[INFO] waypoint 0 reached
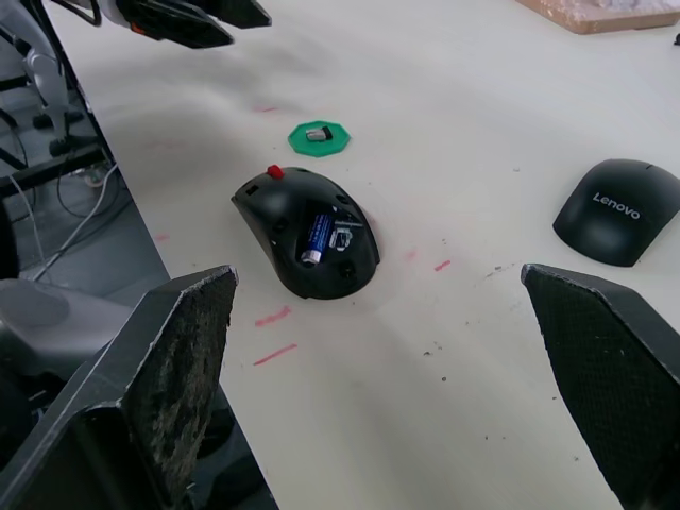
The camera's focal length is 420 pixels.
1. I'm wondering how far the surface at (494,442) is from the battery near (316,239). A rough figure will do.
approx. 13 cm
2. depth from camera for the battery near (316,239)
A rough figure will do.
approx. 22 cm
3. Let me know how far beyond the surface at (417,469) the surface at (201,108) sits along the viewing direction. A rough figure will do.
approx. 21 cm
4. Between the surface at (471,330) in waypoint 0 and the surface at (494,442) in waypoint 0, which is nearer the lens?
the surface at (494,442) in waypoint 0
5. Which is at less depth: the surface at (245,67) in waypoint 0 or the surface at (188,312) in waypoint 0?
the surface at (188,312) in waypoint 0
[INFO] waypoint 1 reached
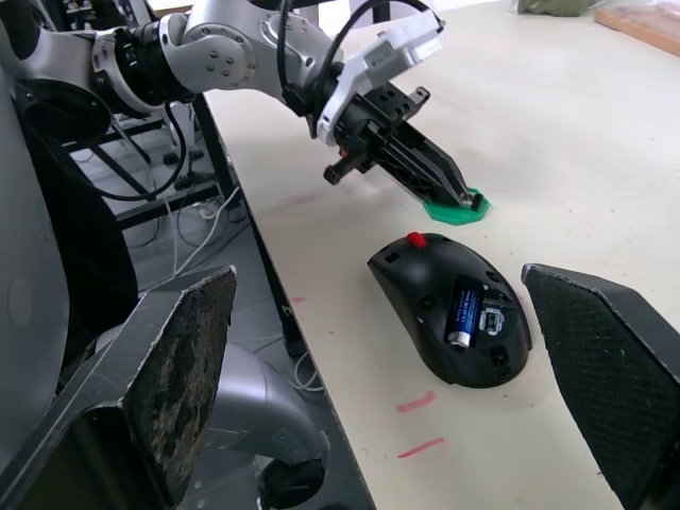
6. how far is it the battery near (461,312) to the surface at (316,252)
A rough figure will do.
approx. 12 cm
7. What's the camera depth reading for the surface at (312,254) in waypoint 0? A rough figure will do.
approx. 22 cm
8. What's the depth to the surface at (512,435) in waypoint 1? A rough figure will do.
approx. 18 cm
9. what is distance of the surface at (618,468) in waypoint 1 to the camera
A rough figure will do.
approx. 7 cm
